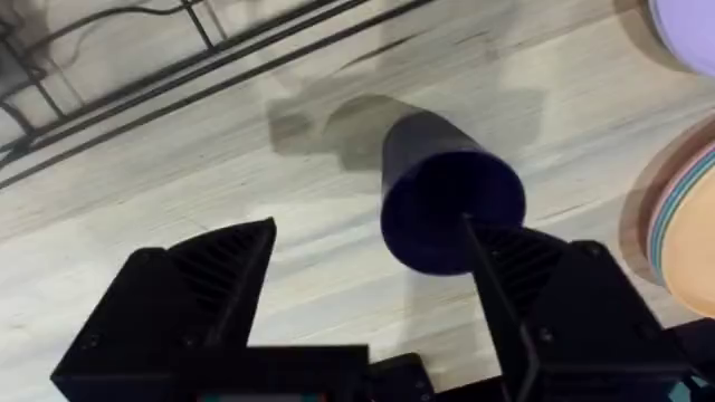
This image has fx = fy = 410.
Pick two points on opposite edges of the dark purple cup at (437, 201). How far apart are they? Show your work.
Actual size ~ 7.3 cm
Endpoints: (396, 258), (479, 145)
Apparent size = sqrt((479 - 396)**2 + (258 - 145)**2) = 140 px
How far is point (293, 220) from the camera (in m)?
0.33
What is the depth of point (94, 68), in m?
0.27
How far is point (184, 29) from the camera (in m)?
0.26
